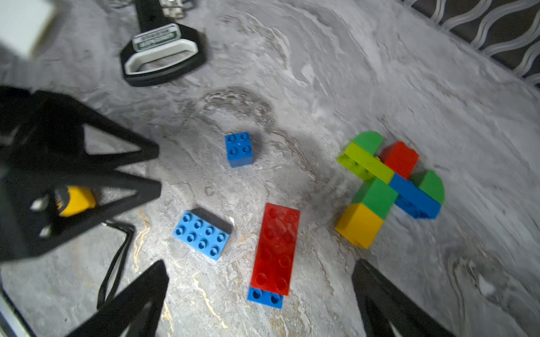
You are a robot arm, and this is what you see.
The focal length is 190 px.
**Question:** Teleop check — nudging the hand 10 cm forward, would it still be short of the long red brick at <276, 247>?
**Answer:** no

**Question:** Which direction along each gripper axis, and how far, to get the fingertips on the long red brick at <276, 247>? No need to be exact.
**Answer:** right: 1 cm / down: 4 cm / forward: 5 cm

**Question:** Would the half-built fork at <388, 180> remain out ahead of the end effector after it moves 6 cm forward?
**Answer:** yes

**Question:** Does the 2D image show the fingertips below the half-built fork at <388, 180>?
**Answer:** yes

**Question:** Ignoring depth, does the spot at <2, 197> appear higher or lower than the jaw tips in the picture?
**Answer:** higher

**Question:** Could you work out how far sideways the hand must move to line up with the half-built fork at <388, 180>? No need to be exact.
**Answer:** right: 16 cm

